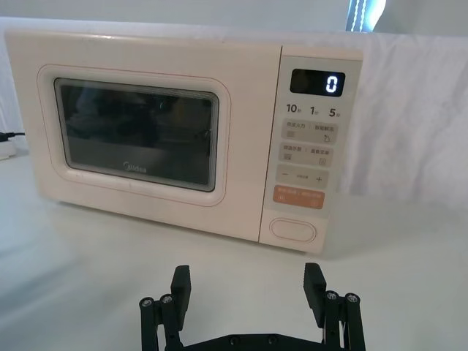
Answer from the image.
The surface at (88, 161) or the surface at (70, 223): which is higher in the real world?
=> the surface at (88, 161)
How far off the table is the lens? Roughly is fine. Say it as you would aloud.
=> nine inches
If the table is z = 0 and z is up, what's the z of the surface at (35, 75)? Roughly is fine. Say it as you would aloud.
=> eight inches
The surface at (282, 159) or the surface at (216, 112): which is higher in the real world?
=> the surface at (216, 112)
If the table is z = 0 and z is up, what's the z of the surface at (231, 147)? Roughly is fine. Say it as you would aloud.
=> five inches
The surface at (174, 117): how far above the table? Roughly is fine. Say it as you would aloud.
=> six inches
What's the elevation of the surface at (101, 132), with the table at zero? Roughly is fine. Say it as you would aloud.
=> five inches
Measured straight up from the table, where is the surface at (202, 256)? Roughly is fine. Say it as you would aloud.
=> zero inches
